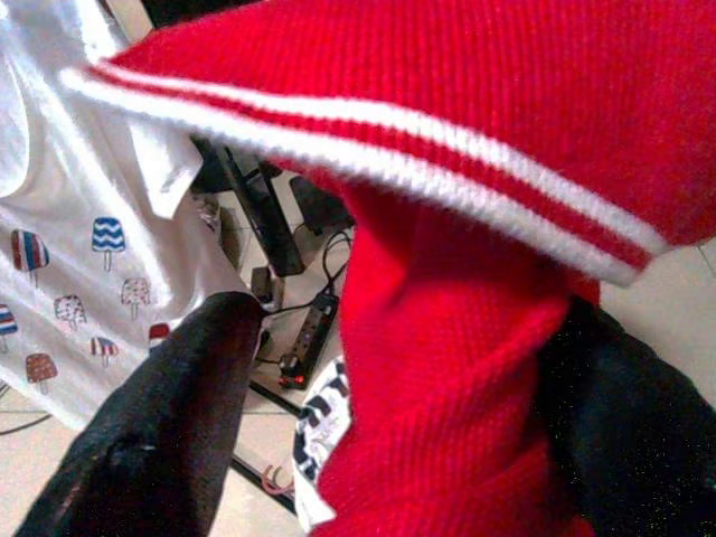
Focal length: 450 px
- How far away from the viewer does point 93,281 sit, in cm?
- 52.9 cm.
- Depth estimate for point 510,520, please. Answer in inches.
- 2.7 in.
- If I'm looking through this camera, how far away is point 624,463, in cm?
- 6.4 cm.
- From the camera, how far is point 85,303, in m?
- 0.545 m.
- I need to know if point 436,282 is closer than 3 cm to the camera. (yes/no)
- No.
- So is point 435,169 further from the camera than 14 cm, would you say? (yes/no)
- No.
